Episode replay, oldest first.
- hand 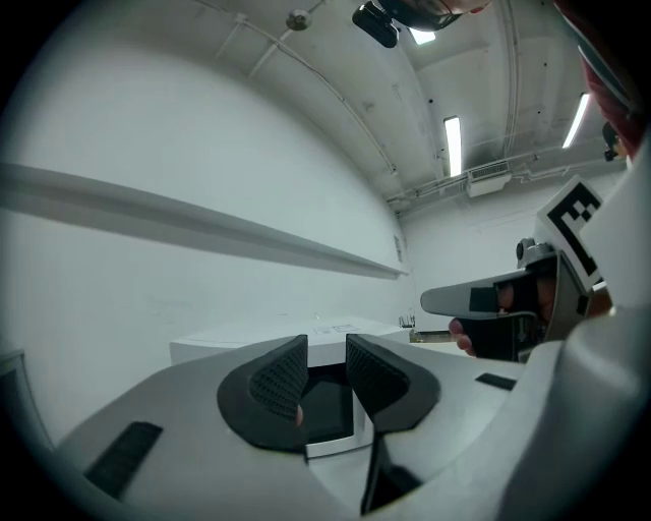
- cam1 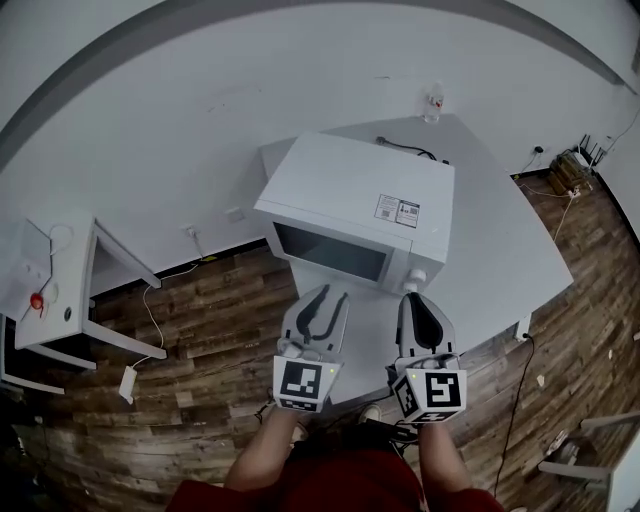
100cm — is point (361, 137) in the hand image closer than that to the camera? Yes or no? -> no
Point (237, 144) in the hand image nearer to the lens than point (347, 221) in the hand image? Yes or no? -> yes
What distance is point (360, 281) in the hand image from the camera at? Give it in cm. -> approx. 179cm
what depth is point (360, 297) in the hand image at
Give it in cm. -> approx. 172cm
